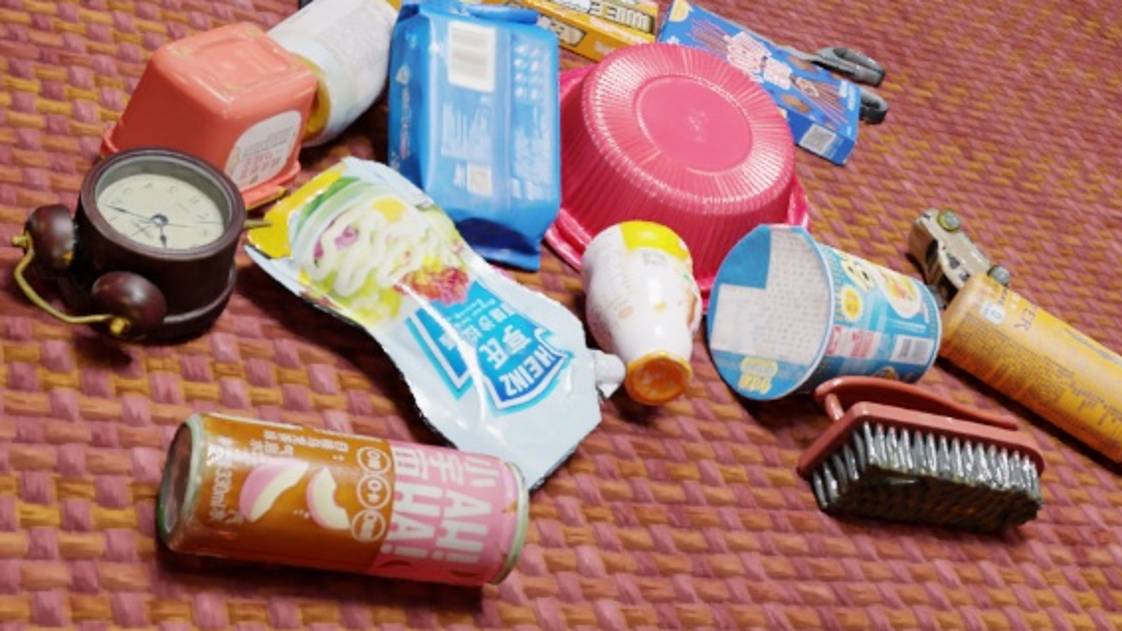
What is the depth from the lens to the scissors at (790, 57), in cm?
139.3
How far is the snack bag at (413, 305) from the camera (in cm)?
90.5
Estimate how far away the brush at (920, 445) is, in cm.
99.4
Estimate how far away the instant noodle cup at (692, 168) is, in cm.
108.6
